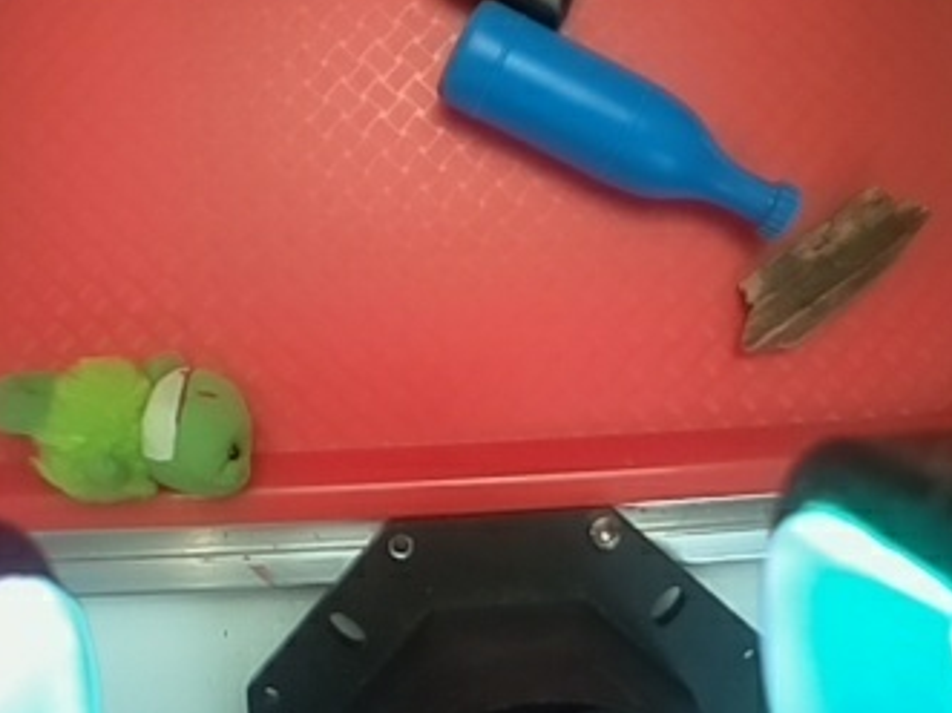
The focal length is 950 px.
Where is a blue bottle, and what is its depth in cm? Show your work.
Position in the image: (516, 76)
Edges: (456, 46), (793, 214)
Apparent size = √((793 - 456)² + (214 - 46)²) = 377 px
Physical size ≈ 12.1 cm
Depth = focal length · physical size / apparent size = 950 · 12.1 / 377 = 30.5 cm
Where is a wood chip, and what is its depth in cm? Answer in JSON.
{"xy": [821, 268], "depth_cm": 30.8}
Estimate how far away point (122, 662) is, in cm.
30.3
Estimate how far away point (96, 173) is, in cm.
31.2
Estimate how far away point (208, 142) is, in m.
0.314
